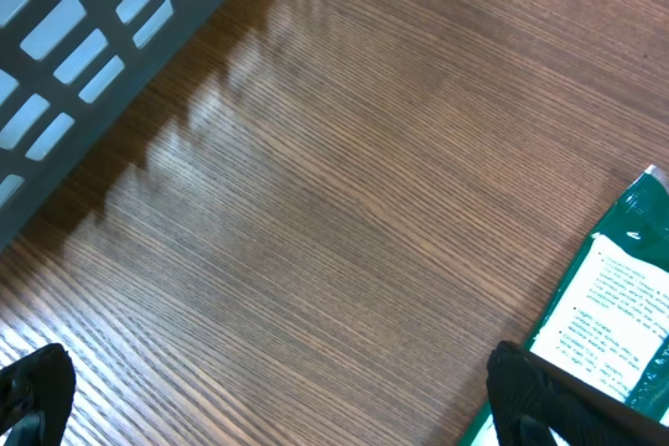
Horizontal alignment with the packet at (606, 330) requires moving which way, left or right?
Right
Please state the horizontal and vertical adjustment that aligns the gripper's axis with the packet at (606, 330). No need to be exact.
0.17m to the right, 0.07m down
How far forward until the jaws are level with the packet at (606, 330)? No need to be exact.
~0.09m
